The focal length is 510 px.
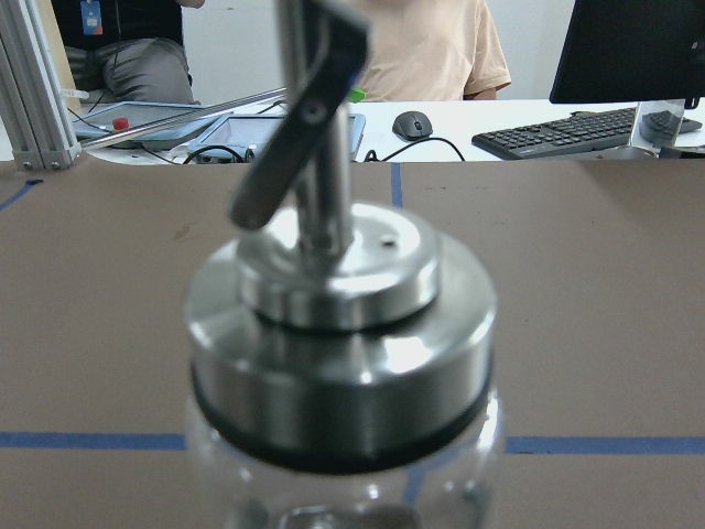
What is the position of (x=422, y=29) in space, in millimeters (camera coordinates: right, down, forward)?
(180, -613, 1335)

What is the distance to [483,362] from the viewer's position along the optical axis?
6.00 inches

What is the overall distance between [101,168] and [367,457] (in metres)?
0.58

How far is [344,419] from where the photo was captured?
12.1 cm

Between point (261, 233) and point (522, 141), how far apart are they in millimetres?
859

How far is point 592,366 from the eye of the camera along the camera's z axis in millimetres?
301

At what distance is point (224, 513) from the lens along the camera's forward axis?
0.743 ft

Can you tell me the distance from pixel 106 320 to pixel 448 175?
14.58 inches

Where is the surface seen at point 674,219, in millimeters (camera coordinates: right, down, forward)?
(290, -39, 460)

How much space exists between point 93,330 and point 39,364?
0.04m

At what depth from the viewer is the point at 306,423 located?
4.78 inches

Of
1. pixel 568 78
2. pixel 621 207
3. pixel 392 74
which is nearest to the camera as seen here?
pixel 621 207

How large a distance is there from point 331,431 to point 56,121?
0.57 metres

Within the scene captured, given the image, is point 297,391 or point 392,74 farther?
point 392,74

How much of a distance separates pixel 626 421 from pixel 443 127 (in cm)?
86.3

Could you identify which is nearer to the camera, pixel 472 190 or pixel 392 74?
pixel 472 190

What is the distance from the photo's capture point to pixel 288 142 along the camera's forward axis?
0.389 ft

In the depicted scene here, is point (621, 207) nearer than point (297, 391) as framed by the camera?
No

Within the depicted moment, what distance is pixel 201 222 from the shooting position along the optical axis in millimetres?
476

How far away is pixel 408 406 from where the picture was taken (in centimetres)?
12.5

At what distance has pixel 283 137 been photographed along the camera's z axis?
0.12 metres

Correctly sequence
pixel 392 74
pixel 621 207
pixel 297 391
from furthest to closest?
pixel 392 74
pixel 621 207
pixel 297 391

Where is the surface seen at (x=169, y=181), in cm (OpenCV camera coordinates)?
(-20.4, -9.0, 56.3)
